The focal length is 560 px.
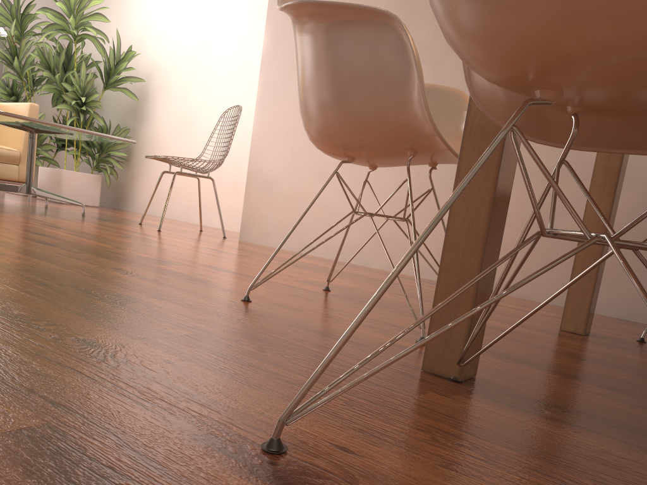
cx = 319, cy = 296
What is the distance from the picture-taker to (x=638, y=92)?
0.52 meters

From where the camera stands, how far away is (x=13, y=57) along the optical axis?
5.27 m

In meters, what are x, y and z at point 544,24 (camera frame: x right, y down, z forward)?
(0.19, -0.22, 0.46)

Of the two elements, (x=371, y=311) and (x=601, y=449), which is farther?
(x=371, y=311)

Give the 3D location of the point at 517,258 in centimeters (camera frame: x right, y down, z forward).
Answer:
(92, -18, 261)

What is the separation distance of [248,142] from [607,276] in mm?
3116

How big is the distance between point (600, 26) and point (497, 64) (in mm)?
111

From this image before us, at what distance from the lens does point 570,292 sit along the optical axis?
5.72 feet

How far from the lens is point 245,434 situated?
622 mm

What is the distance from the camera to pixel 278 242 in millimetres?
3501

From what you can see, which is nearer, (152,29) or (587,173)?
(587,173)

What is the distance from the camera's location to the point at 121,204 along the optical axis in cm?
573

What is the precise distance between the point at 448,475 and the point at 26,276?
116 cm

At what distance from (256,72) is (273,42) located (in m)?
1.11

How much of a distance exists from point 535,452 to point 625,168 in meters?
1.33

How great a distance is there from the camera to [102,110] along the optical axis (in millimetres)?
5892

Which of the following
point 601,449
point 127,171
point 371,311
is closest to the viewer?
point 601,449

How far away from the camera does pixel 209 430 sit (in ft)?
2.03

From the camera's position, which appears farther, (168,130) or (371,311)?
(168,130)

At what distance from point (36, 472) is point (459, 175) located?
2.53 feet

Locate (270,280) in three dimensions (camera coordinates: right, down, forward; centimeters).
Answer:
(-17, -6, 194)

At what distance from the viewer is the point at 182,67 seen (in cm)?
508

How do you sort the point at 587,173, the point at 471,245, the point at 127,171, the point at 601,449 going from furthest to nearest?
1. the point at 127,171
2. the point at 587,173
3. the point at 471,245
4. the point at 601,449
